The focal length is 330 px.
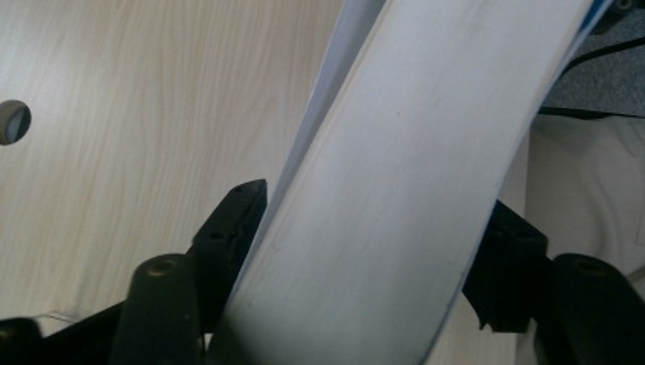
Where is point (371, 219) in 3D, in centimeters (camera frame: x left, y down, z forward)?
(-1.1, 0.8, 7.1)

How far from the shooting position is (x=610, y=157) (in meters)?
0.350

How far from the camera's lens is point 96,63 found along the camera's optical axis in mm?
348

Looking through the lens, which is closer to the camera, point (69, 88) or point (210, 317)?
point (210, 317)

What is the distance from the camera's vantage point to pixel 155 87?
13.30 inches

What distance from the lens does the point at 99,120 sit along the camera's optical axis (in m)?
0.337

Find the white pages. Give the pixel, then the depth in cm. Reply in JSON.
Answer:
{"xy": [396, 189], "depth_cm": 7.1}

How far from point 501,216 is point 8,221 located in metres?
0.435

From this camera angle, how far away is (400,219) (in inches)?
2.78

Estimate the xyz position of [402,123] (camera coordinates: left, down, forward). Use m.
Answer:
(-0.018, -0.013, 0.073)

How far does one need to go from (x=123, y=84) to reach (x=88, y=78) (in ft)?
0.135

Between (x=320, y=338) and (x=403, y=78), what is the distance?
0.195ft

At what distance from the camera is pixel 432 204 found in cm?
7.1

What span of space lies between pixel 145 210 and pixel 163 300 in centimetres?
29.5

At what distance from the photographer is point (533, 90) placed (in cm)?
7.2

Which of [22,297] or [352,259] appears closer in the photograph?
[352,259]

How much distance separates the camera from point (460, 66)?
0.240 feet

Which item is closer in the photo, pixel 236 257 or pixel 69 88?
pixel 236 257
